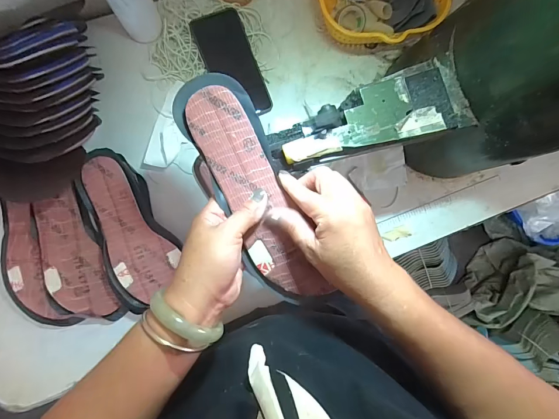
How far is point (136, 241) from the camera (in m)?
0.468
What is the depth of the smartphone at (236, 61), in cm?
52.7
